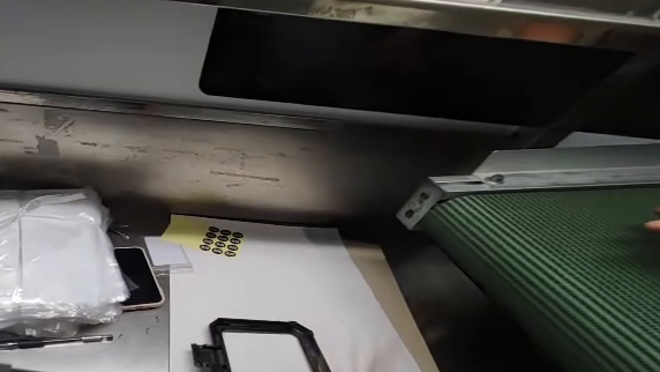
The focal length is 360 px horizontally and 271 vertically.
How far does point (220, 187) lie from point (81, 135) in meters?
0.249

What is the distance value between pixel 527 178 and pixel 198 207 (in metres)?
0.421

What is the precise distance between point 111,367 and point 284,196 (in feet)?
1.539

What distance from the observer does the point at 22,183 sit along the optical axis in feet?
1.623

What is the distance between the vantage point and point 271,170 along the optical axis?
651mm

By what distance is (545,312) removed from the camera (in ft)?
1.369

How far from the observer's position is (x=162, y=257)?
1.732 ft

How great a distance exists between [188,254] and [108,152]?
0.247 metres

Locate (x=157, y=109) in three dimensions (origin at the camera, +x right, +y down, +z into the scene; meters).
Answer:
(-0.218, -0.150, 0.506)

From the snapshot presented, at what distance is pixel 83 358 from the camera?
31.1cm

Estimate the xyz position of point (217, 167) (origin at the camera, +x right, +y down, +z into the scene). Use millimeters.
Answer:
(-163, -50, 611)

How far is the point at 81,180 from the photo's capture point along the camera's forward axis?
0.524 metres

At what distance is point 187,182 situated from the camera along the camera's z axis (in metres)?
0.607

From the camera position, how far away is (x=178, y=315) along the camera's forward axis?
1.406ft

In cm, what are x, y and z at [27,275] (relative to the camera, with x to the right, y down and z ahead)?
(-31.9, 11.7, 31.4)

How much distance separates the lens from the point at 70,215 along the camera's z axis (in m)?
0.436
